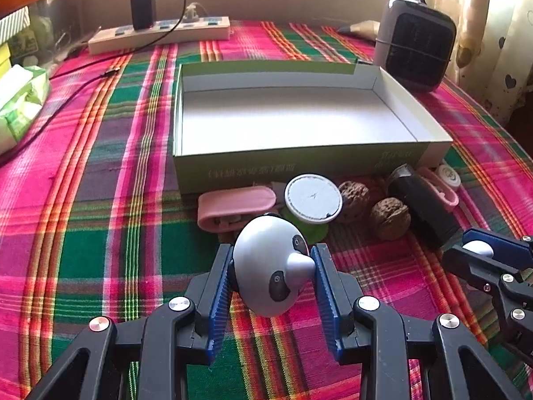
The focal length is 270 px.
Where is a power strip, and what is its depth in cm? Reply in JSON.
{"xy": [158, 30], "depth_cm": 36.9}
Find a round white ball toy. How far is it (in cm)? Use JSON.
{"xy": [272, 271], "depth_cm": 10.0}
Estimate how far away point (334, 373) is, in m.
0.115
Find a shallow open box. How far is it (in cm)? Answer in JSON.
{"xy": [303, 147], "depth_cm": 17.7}
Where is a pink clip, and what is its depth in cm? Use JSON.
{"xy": [235, 207], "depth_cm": 15.6}
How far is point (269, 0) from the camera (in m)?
0.534
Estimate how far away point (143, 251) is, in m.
0.152
